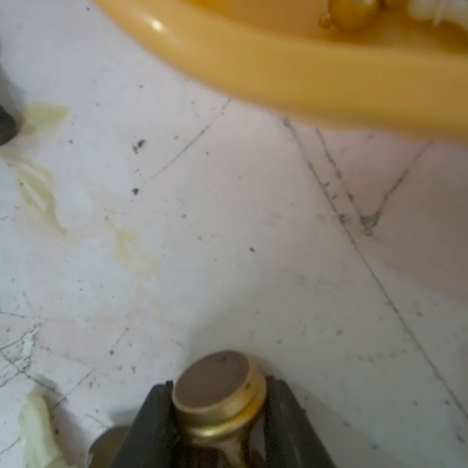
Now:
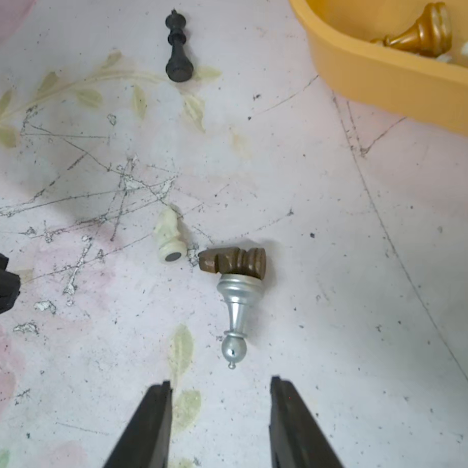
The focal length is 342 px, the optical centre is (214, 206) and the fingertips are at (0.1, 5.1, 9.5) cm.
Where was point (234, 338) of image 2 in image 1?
out of view
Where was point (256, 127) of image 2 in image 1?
[152, 208]
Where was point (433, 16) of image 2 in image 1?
out of view
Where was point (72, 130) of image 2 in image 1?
out of view
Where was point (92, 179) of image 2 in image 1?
out of view
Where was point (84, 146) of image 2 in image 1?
out of view
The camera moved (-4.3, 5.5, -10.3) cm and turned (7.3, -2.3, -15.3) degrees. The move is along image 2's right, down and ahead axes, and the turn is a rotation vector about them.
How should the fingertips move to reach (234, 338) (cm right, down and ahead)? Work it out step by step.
In image 1: out of view, so can't triangulate
Depth by eye ≈ 18.1 cm
Right of the camera ≈ 1.1 cm
Down from the camera ≈ 6.5 cm
From the fingertips = (right, down, depth) - fingertips = (1.1, 6.5, 18.1) - (0.1, 5.1, 9.5) = (1.0, 1.4, 8.6) cm
Is that point where the fingertips would close? no
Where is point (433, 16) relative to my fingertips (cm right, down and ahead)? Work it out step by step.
In image 1: out of view, so can't triangulate
Depth by eye ≈ 17.0 cm
Right of the camera ≈ 10.9 cm
Down from the camera ≈ -8.9 cm
From the fingertips = (right, down, depth) - fingertips = (10.9, -8.9, 17.0) - (0.1, 5.1, 9.5) = (10.8, -14.0, 7.5) cm
Is that point where the fingertips would close? no
